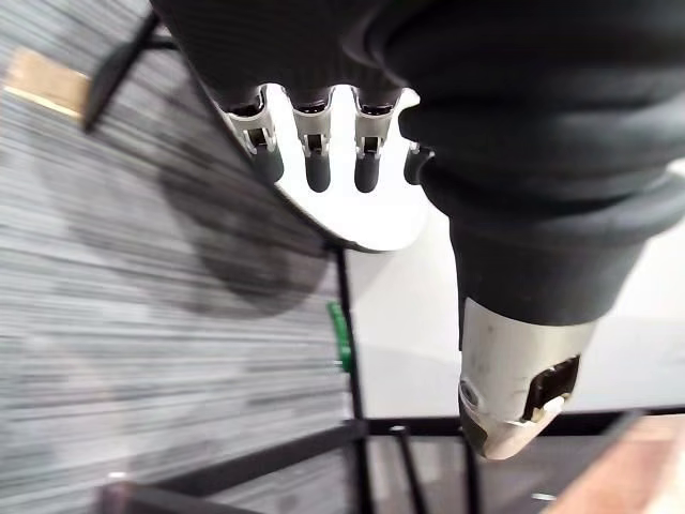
Measure point (575, 155) to point (12, 459), straight line.
(a) 26.7 in
(b) 3.5 in
(c) 13.5 in
(d) 6.8 in
a
Measure point (297, 255) to point (110, 344), straight line.
(a) 11.5 in
(b) 20.0 in
b
Measure point (158, 483) to point (602, 241), straight line.
(a) 28.2 in
(b) 93.4 in
(c) 42.0 in
(d) 62.6 in
a
How far off is point (158, 483) from whoever took this picture?
(a) 21.5 in
(b) 42.7 in
a
am i right that point (602, 241) is further from camera than point (110, 344)
(a) Yes
(b) No
b
please estimate depth for point (297, 255)
(a) 85.4 in
(b) 38.1 in
(c) 57.1 in
b
Range to point (32, 314)?
(a) 85.7 in
(b) 40.9 in
(c) 19.5 in
c
